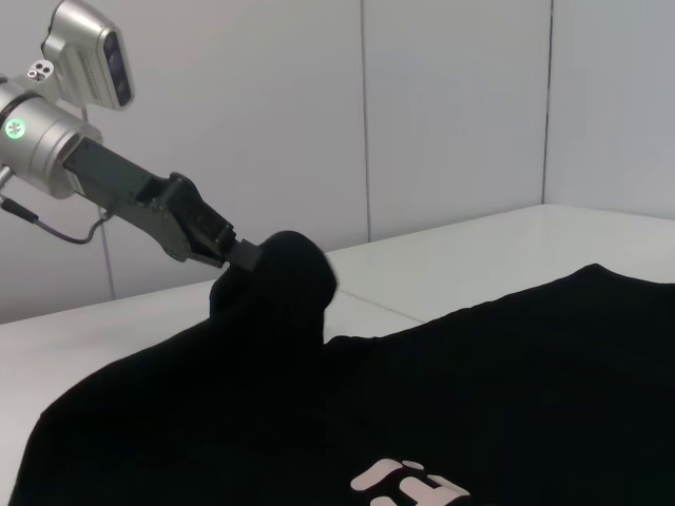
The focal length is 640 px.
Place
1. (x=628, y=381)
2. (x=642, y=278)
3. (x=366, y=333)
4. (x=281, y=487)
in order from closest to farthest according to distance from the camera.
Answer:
(x=281, y=487) < (x=628, y=381) < (x=366, y=333) < (x=642, y=278)

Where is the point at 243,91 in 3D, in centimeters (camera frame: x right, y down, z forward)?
(-13.0, -21.2, 82.9)

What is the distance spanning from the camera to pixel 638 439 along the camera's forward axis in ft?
1.365

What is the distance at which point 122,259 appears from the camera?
31.38 inches

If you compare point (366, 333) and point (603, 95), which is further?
point (603, 95)

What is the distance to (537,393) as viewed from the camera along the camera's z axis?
481 millimetres

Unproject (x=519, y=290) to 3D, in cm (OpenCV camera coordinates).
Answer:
(19.8, 4.0, 72.0)

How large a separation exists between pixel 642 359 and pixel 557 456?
0.178m

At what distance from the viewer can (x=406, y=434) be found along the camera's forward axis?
1.415 ft

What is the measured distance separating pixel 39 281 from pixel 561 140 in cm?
86.1

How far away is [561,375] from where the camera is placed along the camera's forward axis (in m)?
0.507

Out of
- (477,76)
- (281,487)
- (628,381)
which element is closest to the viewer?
(281,487)

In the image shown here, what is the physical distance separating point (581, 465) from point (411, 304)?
318 millimetres

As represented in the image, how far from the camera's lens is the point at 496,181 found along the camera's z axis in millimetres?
1109

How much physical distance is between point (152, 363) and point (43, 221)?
352 mm

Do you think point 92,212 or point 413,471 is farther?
point 92,212

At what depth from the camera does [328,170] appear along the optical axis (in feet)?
3.024

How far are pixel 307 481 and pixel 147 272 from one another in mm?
500

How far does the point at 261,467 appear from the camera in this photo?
0.398 m

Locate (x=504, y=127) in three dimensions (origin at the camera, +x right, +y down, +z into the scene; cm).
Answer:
(27.3, -21.7, 108.9)

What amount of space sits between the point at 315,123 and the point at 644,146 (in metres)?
0.528

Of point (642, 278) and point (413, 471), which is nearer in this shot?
point (413, 471)

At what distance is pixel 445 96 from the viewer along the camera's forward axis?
3.303 feet
